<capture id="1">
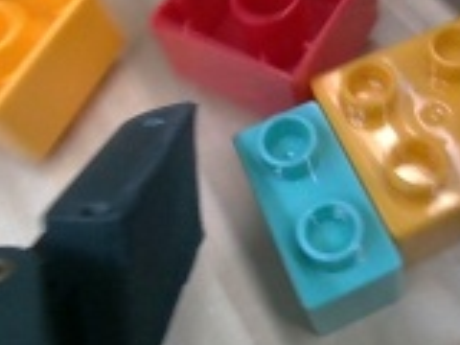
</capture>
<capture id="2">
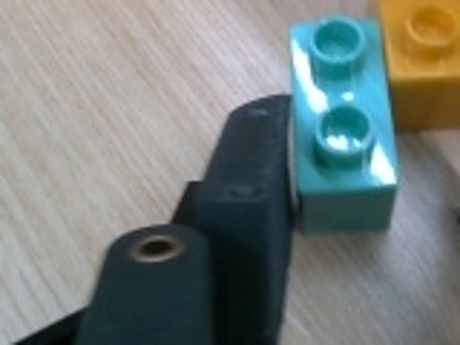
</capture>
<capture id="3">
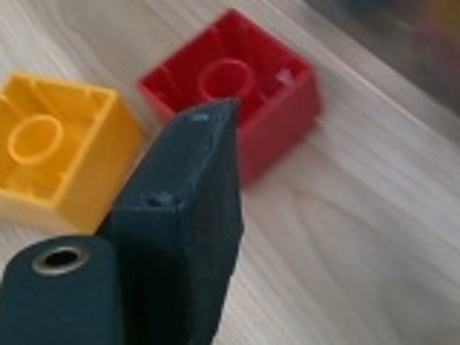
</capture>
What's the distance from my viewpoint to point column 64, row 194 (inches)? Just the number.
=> 5.7
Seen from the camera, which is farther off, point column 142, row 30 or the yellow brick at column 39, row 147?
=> point column 142, row 30
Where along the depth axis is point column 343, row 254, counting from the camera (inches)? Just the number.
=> 5.7
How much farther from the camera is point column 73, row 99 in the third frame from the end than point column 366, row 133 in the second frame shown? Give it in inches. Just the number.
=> 1.7
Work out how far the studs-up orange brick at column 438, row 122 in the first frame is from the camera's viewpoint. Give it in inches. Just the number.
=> 3.8
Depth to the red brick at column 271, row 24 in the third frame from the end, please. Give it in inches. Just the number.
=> 4.3
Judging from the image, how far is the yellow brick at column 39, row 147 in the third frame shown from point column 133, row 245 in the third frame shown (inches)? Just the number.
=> 3.7
